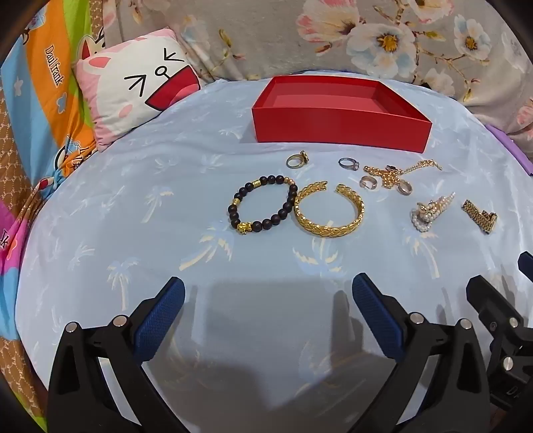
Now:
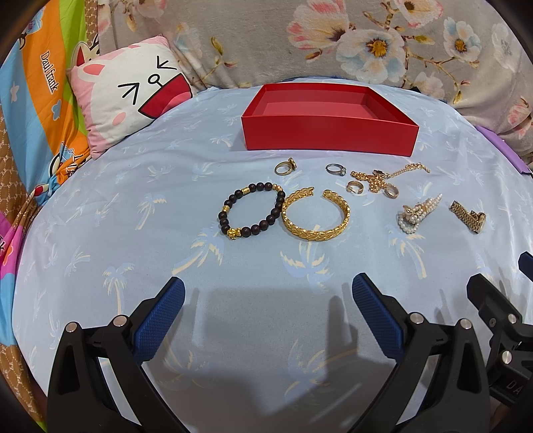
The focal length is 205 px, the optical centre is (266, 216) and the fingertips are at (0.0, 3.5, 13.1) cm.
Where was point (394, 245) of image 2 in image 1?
[408, 244]
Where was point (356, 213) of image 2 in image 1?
[371, 209]
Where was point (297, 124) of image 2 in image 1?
[308, 117]
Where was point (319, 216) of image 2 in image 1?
[333, 211]
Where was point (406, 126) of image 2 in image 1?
[419, 122]
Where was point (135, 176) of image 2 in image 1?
[142, 168]
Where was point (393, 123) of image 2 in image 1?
[405, 118]
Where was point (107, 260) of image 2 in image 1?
[112, 254]
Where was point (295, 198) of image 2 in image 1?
[308, 192]
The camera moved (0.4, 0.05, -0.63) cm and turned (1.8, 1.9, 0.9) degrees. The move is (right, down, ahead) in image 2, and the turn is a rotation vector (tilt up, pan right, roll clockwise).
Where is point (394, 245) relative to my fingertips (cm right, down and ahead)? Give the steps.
Same point in image 1: (408, 244)
Lens distortion: too large to triangulate
Depth ≈ 14.3 cm
Right of the camera ≈ 10.5 cm
Down from the camera ≈ 2.4 cm
From the fingertips = (right, down, depth) − fingertips = (10.5, 2.4, 14.3) − (0.0, 3.5, 13.1) = (10.5, -1.1, 1.2) cm
If I closed now, would that point be between the fingertips? no
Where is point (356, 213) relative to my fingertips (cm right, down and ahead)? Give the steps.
Same point in image 1: (371, 209)
Lens distortion: small
Without the rotation = (371, 209) rotated by (-1.8, -1.9, -0.9) degrees = (362, 214)
Disparity in x = 362 − 356 = 6 px, too small to triangulate
Depth ≈ 17.2 cm
Right of the camera ≈ 8.1 cm
Down from the camera ≈ -0.3 cm
From the fingertips = (right, down, depth) − fingertips = (8.1, -0.3, 17.2) − (0.0, 3.5, 13.1) = (8.1, -3.8, 4.1) cm
If I closed now, would that point be between the fingertips? no
